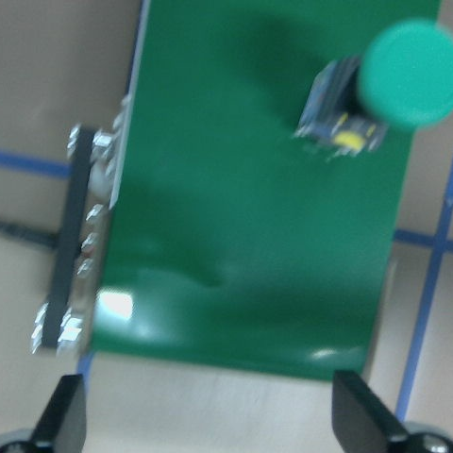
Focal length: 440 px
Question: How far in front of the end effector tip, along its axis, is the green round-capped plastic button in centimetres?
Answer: 2.6 cm

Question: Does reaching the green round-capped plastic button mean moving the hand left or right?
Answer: right

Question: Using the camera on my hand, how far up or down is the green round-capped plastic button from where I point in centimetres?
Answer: 11.8 cm up

